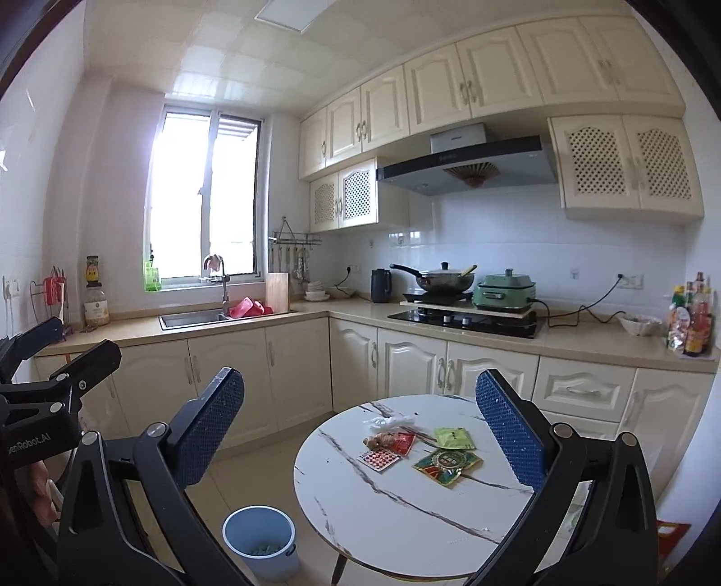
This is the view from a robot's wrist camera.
What's the z-distance of the green-and-red packet at <446, 464> from the camera? Reply in plain English. Estimated at 17.1 inches.
What's the z-distance of the wok at <444, 277> from the camera? Reply in plain English. Estimated at 51.2 inches.
What's the z-distance of the round white marble table at <406, 519> from the camera? Reply in plain English. Estimated at 12.4 inches.
